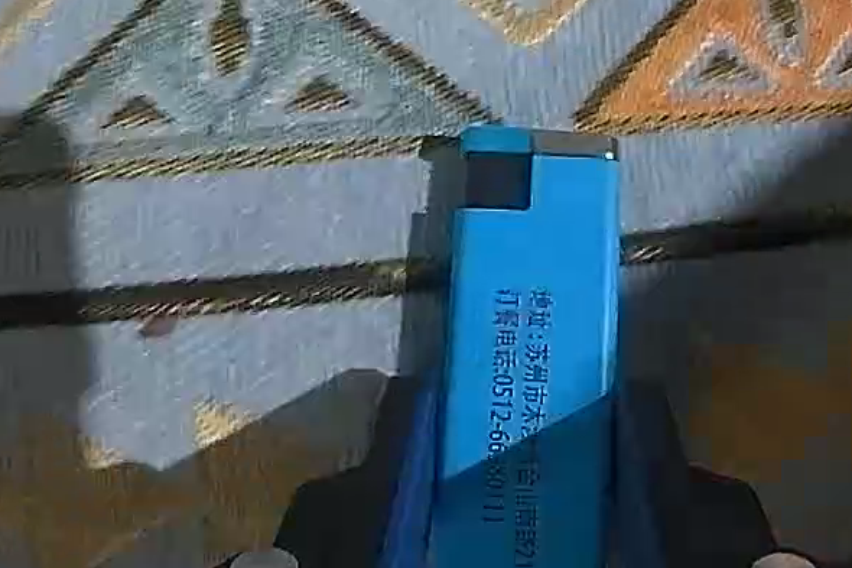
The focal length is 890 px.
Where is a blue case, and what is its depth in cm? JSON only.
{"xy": [530, 278], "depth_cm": 12.0}
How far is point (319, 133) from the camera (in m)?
0.136
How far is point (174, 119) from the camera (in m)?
0.132
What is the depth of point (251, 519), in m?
0.118
